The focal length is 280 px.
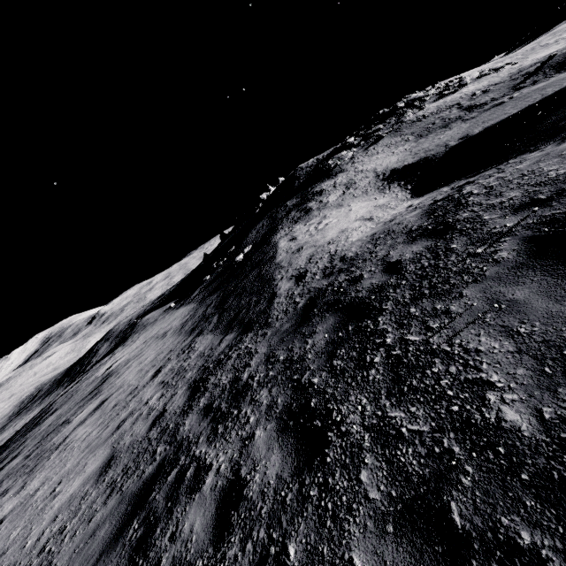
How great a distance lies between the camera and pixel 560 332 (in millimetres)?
2092

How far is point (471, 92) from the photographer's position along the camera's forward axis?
2191 cm

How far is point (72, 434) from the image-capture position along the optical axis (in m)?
9.08

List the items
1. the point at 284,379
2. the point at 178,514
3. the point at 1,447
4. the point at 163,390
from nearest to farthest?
the point at 178,514 < the point at 284,379 < the point at 163,390 < the point at 1,447

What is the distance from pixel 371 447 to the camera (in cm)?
231

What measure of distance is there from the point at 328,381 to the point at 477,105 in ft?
74.3

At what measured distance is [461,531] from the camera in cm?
154

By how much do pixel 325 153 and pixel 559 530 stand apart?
38.9 metres

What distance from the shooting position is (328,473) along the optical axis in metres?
2.38

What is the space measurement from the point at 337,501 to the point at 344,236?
8.32 m

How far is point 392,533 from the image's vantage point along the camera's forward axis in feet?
5.70

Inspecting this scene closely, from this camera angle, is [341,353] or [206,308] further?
[206,308]

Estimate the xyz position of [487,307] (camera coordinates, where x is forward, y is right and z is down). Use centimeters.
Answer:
(276, 200, 24)

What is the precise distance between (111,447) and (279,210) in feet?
82.2

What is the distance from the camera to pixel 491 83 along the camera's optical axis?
839 inches

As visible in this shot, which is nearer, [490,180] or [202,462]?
[202,462]

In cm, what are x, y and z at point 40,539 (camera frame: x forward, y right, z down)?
(475, -407, 430)

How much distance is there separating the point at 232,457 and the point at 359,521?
195cm

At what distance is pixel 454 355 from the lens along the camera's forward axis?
2.54m

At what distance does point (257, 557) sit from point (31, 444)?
13520 mm

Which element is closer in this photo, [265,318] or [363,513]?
[363,513]

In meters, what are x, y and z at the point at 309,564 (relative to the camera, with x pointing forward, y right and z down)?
(1.90, 0.18, 1.89)

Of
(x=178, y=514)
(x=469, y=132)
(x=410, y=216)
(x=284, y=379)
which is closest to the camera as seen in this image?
(x=178, y=514)
